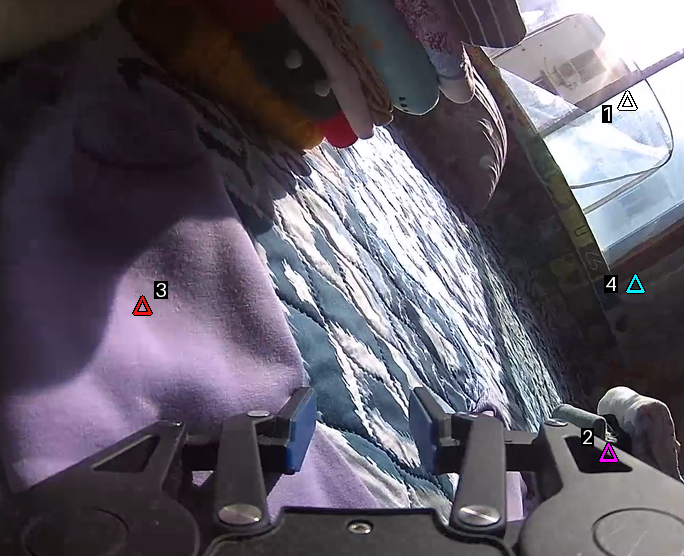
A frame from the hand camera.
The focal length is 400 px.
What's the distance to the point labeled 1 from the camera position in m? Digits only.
1.37
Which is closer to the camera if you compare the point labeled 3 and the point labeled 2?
point labeled 2
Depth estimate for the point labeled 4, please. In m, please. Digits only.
1.51
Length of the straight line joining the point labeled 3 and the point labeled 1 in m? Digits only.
2.02
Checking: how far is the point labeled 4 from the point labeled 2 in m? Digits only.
1.94
